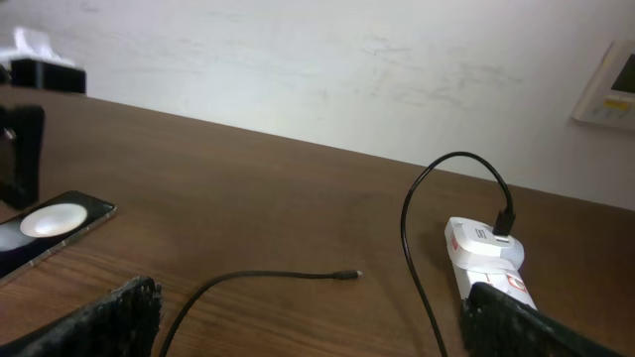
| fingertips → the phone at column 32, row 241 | 13.8 inches |
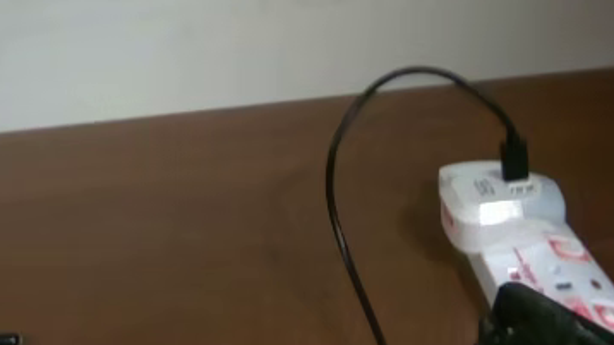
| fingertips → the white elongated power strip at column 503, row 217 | 11.8 inches |
